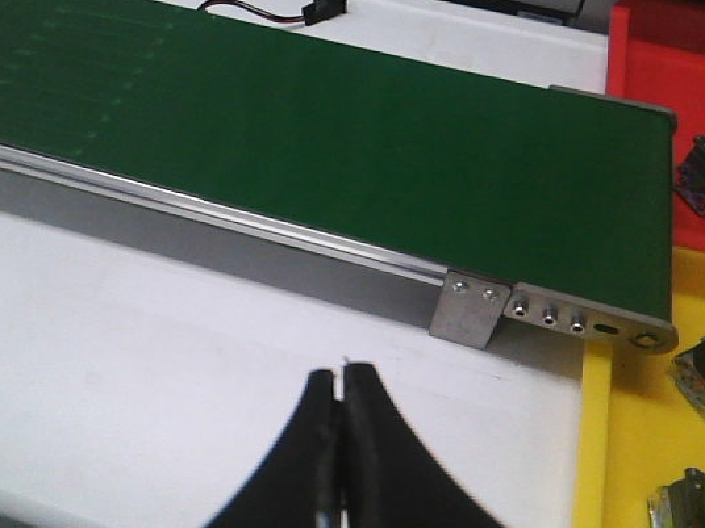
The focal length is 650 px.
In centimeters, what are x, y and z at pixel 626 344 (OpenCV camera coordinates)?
(13.8, 4.0, 33.3)

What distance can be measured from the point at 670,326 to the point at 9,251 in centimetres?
37.6

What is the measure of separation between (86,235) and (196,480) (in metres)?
0.176

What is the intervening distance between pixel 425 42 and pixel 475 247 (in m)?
0.264

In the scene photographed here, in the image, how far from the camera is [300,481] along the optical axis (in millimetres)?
78

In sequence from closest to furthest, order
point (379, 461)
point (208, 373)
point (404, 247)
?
point (379, 461)
point (404, 247)
point (208, 373)

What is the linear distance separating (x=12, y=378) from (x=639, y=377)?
350mm

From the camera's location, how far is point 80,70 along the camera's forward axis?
393mm

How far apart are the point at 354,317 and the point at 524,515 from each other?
0.455 ft

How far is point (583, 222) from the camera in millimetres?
351

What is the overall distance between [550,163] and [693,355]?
12.9cm

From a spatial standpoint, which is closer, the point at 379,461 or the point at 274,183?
the point at 379,461

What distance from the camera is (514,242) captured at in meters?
0.341

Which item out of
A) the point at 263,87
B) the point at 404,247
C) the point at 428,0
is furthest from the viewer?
the point at 428,0

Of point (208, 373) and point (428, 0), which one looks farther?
point (428, 0)

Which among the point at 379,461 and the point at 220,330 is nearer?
the point at 379,461

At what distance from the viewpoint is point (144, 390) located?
0.356 metres

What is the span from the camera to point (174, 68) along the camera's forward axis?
0.398m

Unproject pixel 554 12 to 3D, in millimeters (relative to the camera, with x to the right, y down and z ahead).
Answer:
(174, -218, 560)

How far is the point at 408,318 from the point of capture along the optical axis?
0.393 m

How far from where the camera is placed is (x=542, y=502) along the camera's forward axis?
1.107 feet

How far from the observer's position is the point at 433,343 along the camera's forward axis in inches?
15.13

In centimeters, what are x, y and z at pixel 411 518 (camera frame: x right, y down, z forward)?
(0.6, 2.7, 7.0)
